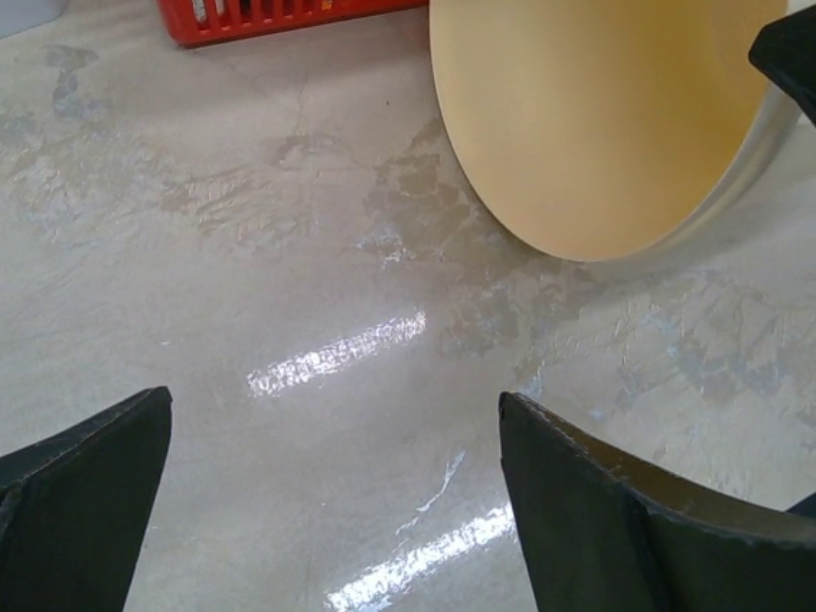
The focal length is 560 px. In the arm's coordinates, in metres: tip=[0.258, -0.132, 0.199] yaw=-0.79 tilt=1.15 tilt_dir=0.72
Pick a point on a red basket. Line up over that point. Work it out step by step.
Red basket: at (212, 0)
Spot straight below the gripper: (301, 449)
Offset right in the image ≈ -0.065 m
Offset up in the image ≈ 0.260 m
Image right, in the arm's axes = (cos(yaw), sin(yaw)) = (cos(-0.79), sin(-0.79)) = (0.704, -0.710)
Image up, in the arm's axes = (-sin(yaw), cos(yaw)) = (0.710, 0.704)
Move = offset right × image right + offset up × image up = -0.065 × (0.704, -0.710) + 0.260 × (0.710, 0.704) = (0.139, 0.229) m
Goal = tip + move = (0.258, -0.132) + (0.139, 0.229) = (0.397, 0.097) m
Distance to move = √(0.139² + 0.229²) = 0.268 m
Lined up before moving (within 0.02 m)? 0.268 ≥ 0.02, so no
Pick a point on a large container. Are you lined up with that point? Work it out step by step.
Large container: at (609, 110)
Spot straight below the gripper: (301, 449)
Offset right in the image ≈ 0.157 m
Offset up in the image ≈ 0.173 m
Image right, in the arm's axes = (cos(yaw), sin(yaw)) = (cos(-0.79), sin(-0.79)) = (0.704, -0.710)
Image up, in the arm's axes = (-sin(yaw), cos(yaw)) = (0.710, 0.704)
Move = offset right × image right + offset up × image up = 0.157 × (0.704, -0.710) + 0.173 × (0.710, 0.704) = (0.233, 0.010) m
Goal = tip + move = (0.258, -0.132) + (0.233, 0.010) = (0.491, -0.122) m
Distance to move = √(0.233² + 0.010²) = 0.233 m
Lined up (within 0.02 m)? 0.233 ≥ 0.02, so no
